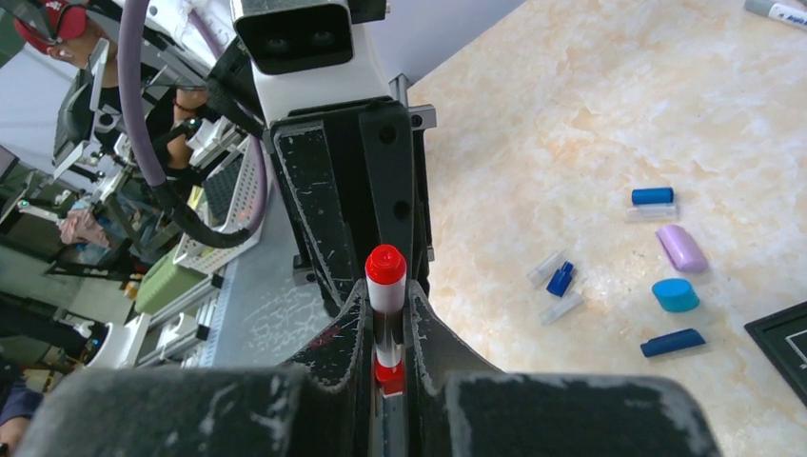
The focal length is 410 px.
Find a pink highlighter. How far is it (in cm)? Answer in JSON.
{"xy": [684, 254], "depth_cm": 31.9}
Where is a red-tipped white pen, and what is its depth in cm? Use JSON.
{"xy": [384, 267], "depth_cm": 10.5}
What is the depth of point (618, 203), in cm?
39.9
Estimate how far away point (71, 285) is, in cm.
385.1
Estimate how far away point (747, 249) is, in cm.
31.1
